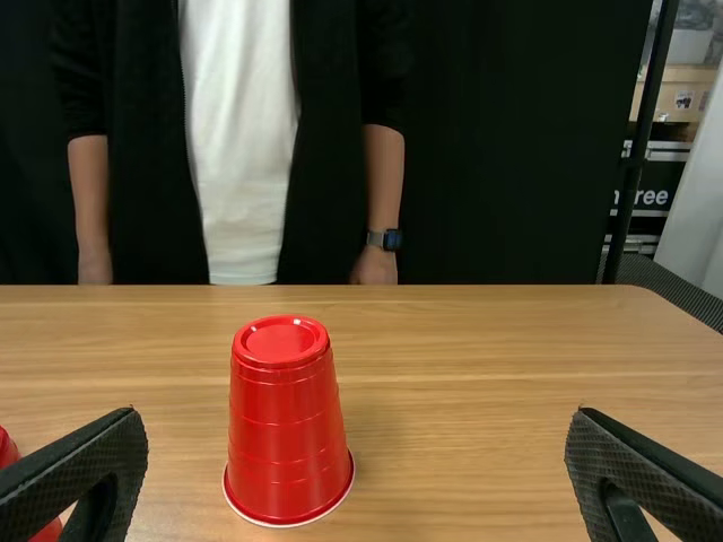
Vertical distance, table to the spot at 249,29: 34.2 cm
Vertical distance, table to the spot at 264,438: 6.2 cm
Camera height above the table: 26.1 cm
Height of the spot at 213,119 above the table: 22.9 cm
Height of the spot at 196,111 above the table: 24.0 cm
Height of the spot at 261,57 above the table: 30.8 cm
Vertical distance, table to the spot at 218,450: 0.0 cm
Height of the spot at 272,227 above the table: 7.3 cm
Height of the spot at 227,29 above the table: 34.1 cm
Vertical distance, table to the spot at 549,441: 0.0 cm
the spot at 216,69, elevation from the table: 29.3 cm
